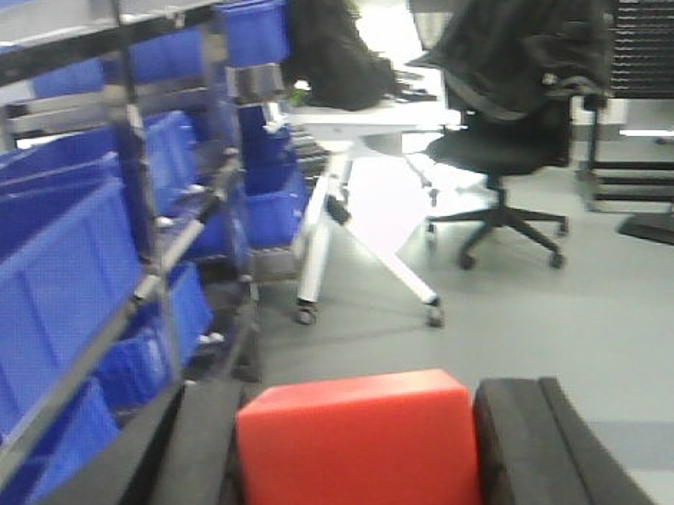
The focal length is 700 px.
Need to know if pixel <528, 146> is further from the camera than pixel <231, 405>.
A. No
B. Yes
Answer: B.
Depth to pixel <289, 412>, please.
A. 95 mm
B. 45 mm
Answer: A.
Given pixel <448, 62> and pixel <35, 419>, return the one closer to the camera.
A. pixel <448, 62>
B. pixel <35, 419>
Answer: B.
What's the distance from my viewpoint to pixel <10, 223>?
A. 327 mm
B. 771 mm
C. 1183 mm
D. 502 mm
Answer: C.
